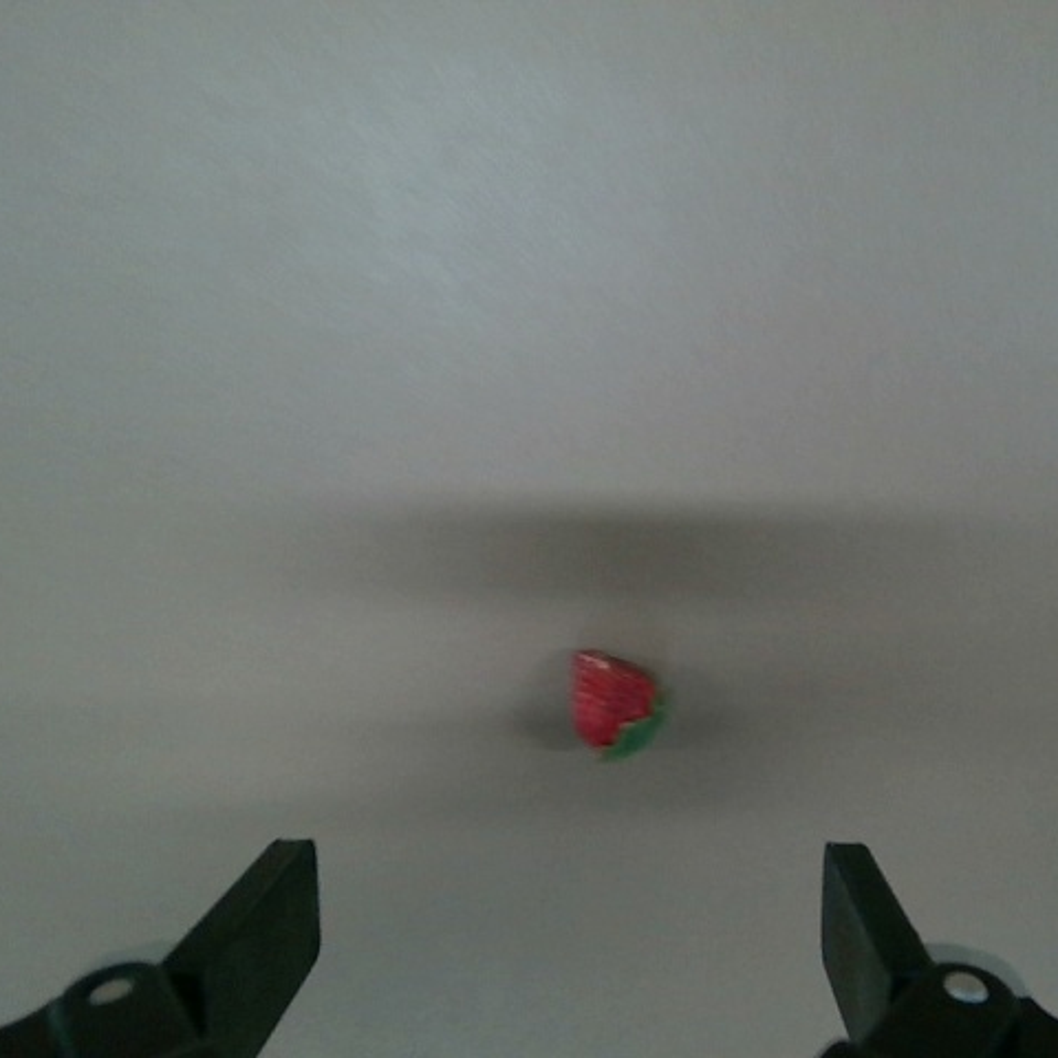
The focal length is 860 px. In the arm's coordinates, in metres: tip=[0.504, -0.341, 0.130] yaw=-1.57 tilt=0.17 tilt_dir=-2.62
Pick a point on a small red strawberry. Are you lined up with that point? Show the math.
Small red strawberry: pixel (616, 699)
Going straight down, the gripper lands at: (562, 628)
Gap right in the picture ≈ 0.016 m
Gap up in the picture ≈ -0.017 m
Picture right, in the arm's axes = (cos(yaw), sin(yaw)) = (cos(-1.57), sin(-1.57)) = (0.001, -1.000)
Picture up, in the arm's axes = (-sin(yaw), cos(yaw)) = (1.000, 0.001)
Move = gap right · picture right + gap up · picture up = 0.016 · (0.001, -1.000) + (-0.017) · (1.000, 0.001) = (-0.017, -0.016) m
Target = tip + move = (0.504, -0.341) + (-0.017, -0.016) = (0.487, -0.357) m
Distance to move = √((-0.017)² + (-0.016)²) = 0.023 m
Lined up (within 0.02 m)? 0.023 ≥ 0.02, so no
